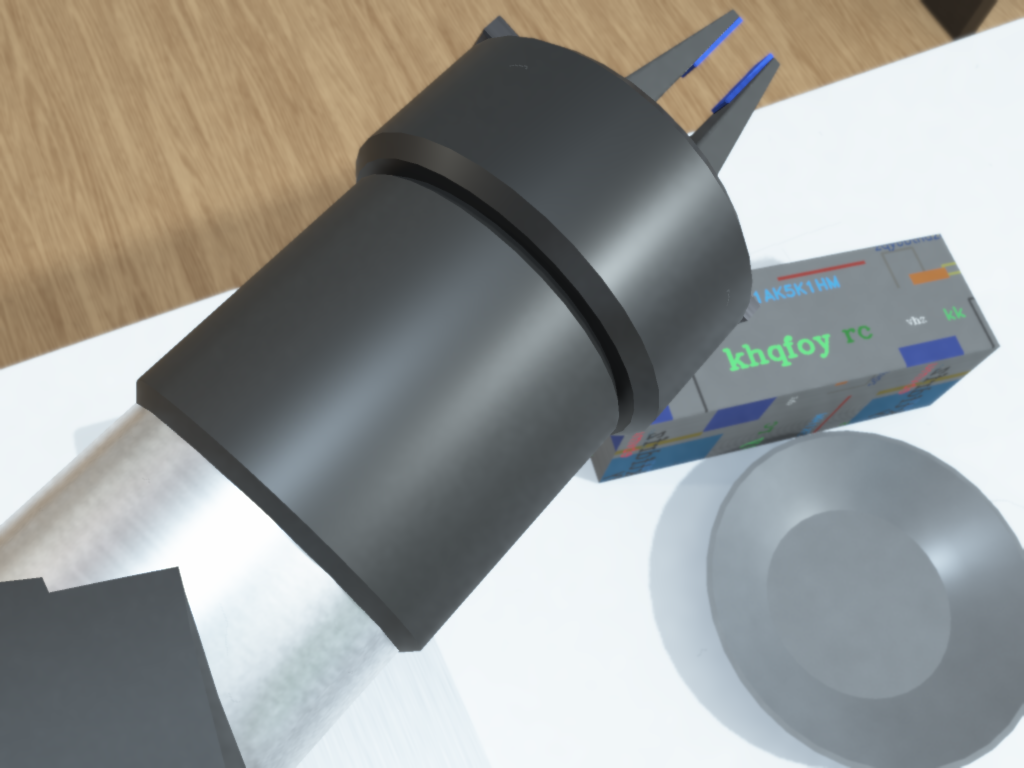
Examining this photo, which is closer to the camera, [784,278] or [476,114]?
[476,114]

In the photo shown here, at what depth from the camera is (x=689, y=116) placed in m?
1.690

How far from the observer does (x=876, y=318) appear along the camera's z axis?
482mm

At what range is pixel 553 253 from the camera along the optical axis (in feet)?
0.564

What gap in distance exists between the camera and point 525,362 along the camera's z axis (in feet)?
0.562

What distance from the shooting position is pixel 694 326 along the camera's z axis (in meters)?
0.189

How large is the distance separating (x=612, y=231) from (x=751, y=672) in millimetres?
336

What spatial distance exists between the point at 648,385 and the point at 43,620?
0.362 feet

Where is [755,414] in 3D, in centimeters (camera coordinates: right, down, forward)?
(11.8, 1.5, 47.5)

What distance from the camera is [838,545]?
503mm

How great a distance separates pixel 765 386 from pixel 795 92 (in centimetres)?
143.3

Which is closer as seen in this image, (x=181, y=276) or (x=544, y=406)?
(x=544, y=406)

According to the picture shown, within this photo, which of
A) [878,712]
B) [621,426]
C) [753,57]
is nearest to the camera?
[621,426]

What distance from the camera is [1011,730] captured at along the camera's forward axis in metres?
0.452

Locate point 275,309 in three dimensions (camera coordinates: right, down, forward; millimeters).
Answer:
(-41, -13, 170)

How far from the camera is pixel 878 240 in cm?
59.5

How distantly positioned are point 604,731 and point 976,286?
0.348 meters
